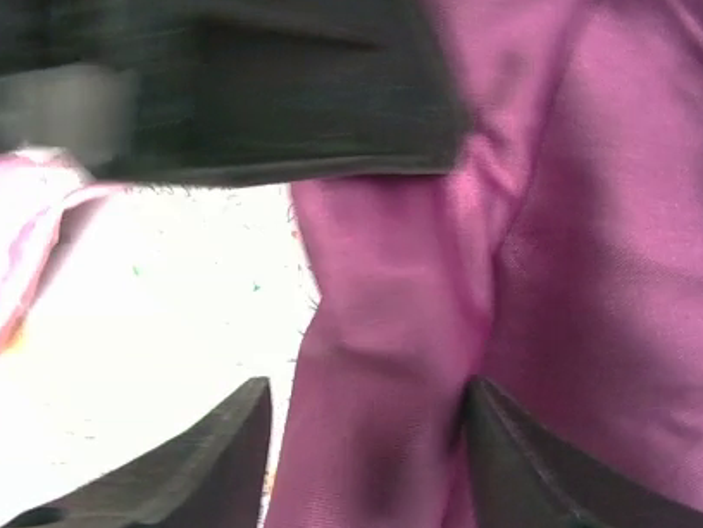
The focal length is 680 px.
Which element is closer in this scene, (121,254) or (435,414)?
(435,414)

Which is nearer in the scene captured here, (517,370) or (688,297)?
(688,297)

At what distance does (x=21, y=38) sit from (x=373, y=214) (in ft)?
0.273

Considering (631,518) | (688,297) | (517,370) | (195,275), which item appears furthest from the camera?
(195,275)

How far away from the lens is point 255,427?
0.123m

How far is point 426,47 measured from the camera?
0.129 m

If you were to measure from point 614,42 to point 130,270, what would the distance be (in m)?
0.163

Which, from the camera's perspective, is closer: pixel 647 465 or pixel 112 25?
pixel 112 25

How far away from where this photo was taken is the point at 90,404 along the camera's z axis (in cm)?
25.5

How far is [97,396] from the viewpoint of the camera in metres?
0.251

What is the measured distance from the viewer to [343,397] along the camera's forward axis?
15.6cm

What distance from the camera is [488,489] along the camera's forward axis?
4.49 inches

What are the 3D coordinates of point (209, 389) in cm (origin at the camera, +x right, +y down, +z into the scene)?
(-4.6, 4.1, 22.1)

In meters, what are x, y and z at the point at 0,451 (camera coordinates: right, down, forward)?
(-0.153, 0.082, 0.293)

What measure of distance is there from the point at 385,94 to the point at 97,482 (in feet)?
0.264

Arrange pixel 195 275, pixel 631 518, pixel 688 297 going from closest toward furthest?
pixel 631 518, pixel 688 297, pixel 195 275

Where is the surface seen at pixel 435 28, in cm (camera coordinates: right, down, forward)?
(1.6, -4.4, 12.9)

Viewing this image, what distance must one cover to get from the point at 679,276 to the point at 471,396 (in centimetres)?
5.2

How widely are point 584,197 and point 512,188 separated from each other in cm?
1.6

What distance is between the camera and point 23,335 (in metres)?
0.267

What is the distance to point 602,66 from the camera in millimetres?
143

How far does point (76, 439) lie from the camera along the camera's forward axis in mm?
263
